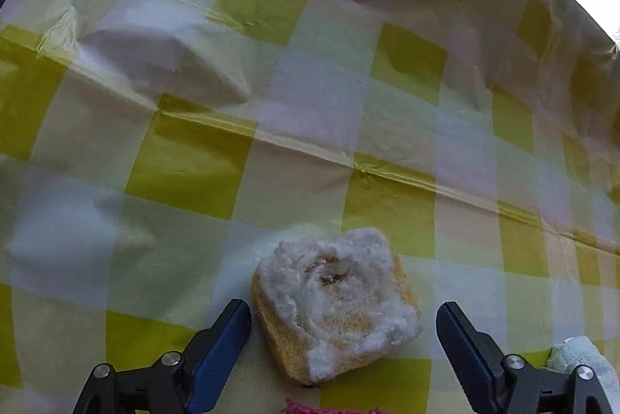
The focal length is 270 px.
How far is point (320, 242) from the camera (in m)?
0.108
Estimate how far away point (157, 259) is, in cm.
10.6
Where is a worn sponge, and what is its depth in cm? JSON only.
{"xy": [335, 301], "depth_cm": 10.2}
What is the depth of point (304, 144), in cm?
14.4
